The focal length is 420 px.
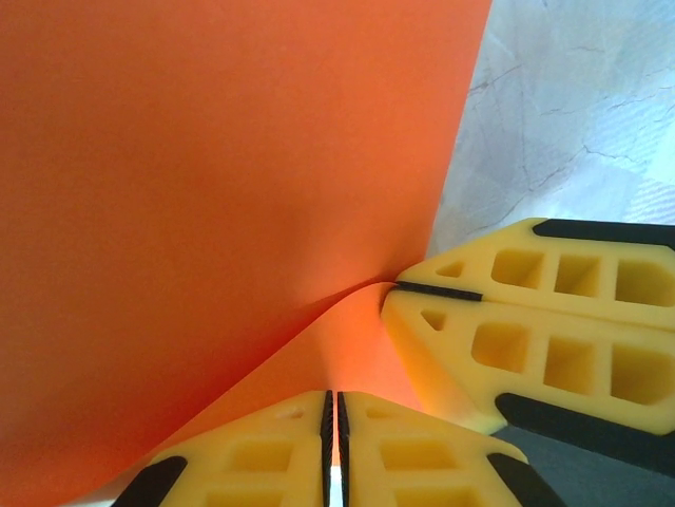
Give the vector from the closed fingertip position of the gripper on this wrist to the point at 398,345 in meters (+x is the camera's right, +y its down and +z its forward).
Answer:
(0.015, -0.013, 0.008)

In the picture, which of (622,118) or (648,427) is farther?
(622,118)

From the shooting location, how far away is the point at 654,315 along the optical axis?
7.8 centimetres

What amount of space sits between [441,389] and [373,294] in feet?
0.083

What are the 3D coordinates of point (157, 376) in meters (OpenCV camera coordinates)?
(-0.028, 0.019, 0.066)

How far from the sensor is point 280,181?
0.067 meters

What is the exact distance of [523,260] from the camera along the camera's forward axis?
98mm

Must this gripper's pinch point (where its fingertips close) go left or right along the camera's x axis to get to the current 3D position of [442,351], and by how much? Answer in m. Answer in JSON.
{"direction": "right", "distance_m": 0.022}

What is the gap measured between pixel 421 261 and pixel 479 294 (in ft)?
0.065

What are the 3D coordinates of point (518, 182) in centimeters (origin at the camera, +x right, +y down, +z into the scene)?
(5.9, -2.3, 12.9)

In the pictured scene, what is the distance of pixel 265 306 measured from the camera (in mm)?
76

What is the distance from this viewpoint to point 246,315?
0.242ft

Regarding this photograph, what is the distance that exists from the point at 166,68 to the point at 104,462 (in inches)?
2.33

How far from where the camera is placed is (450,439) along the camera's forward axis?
0.220 feet

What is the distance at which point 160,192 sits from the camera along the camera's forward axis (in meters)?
0.055

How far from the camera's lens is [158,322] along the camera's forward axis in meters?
0.063

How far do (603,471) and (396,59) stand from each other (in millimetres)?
79

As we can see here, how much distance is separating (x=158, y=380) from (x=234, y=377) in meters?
0.015

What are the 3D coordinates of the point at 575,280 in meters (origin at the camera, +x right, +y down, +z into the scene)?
(0.056, 0.006, 0.094)

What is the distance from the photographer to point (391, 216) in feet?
0.296

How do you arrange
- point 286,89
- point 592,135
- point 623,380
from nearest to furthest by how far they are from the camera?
point 286,89, point 623,380, point 592,135

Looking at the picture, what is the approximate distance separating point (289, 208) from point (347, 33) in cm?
2.9

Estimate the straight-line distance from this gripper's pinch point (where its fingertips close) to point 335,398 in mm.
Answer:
3

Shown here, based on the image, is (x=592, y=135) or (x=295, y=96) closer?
(x=295, y=96)

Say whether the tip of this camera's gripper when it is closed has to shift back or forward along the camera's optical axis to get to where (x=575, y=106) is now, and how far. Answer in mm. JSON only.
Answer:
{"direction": "forward", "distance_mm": 37}

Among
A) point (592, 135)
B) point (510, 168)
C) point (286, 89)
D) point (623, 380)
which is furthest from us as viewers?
point (592, 135)
